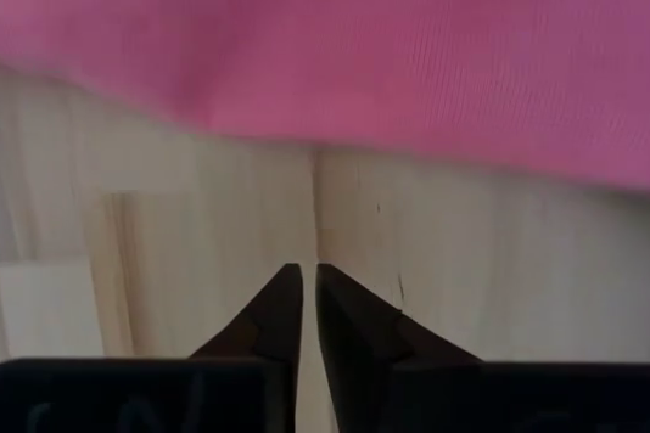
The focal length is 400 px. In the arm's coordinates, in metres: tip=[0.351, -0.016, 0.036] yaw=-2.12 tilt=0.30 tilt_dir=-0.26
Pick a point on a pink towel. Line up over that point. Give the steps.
Pink towel: pixel (510, 80)
Going straight down, the gripper lands at: (316, 259)
Error right in the image ~ 0.064 m
Error up in the image ~ 0.062 m
Image right, in the arm's axes = (cos(yaw), sin(yaw)) = (cos(-2.12), sin(-2.12)) = (-0.522, -0.853)
Image up, in the arm's axes = (-sin(yaw), cos(yaw)) = (0.853, -0.522)
Move = error right * image right + error up * image up = 0.064 * (-0.522, -0.853) + 0.062 * (0.853, -0.522) = (0.019, -0.087) m
New position = tip + move = (0.351, -0.016) + (0.019, -0.087) = (0.370, -0.103) m
Length of the move = sqrt(0.019**2 + (-0.087)**2) = 0.089 m
Lined up to begin with (within 0.02 m)? 0.089 >= 0.02, so no
